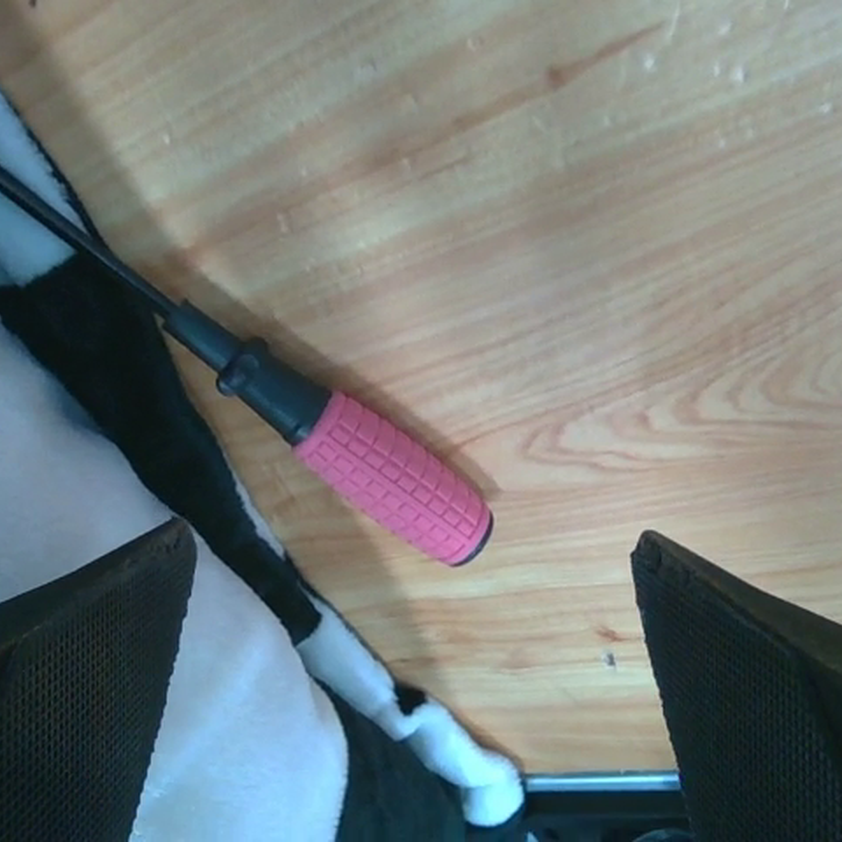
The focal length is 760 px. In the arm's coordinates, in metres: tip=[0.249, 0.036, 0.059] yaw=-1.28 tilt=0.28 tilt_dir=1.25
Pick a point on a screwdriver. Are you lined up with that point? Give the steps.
Screwdriver: pixel (388, 476)
Going straight down, the gripper lands at: (456, 379)
Gap right in the picture ≈ -0.013 m
Gap up in the picture ≈ -0.019 m
Picture right, in the arm's axes = (cos(yaw), sin(yaw)) = (cos(-1.28), sin(-1.28)) = (0.287, -0.958)
Picture up, in the arm's axes = (-sin(yaw), cos(yaw)) = (0.958, 0.287)
Move = gap right * picture right + gap up * picture up = -0.013 * (0.287, -0.958) + (-0.019) * (0.958, 0.287) = (-0.022, 0.007) m
Target = tip + move = (0.249, 0.036) + (-0.022, 0.007) = (0.227, 0.043) m
Length of the move = sqrt((-0.022)^2 + 0.007^2) = 0.023 m
Lined up (within 0.02 m)? 0.023 >= 0.02, so no
